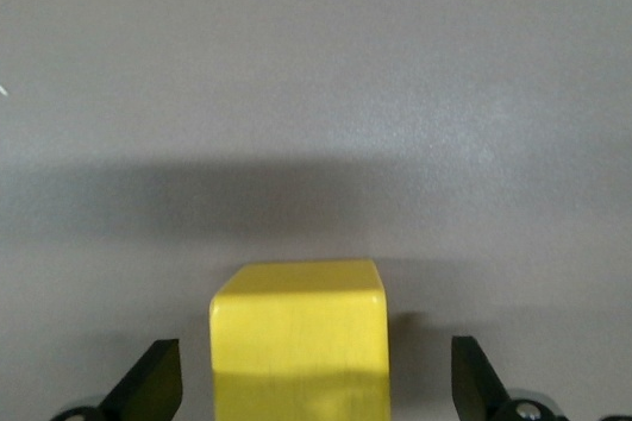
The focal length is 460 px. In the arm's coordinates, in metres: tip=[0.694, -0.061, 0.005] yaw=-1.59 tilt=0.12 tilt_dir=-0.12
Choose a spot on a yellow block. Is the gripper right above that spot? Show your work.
Yellow block: at (300, 349)
Spot straight below the gripper: (316, 346)
Offset right in the picture ~ -0.002 m
Offset up in the picture ~ 0.013 m
Picture right, in the arm's axes = (cos(yaw), sin(yaw)) = (cos(-1.59), sin(-1.59)) = (-0.019, -1.000)
Picture up, in the arm's axes = (-sin(yaw), cos(yaw)) = (1.000, -0.019)
Move = offset right * picture right + offset up * picture up = -0.002 * (-0.019, -1.000) + 0.013 * (1.000, -0.019) = (0.013, 0.002) m
Goal = tip + move = (0.694, -0.061) + (0.013, 0.002) = (0.707, -0.059) m
Distance to move = sqrt(0.013**2 + 0.002**2) = 0.013 m
Lined up (within 0.02 m)? 0.013 < 0.02, so yes
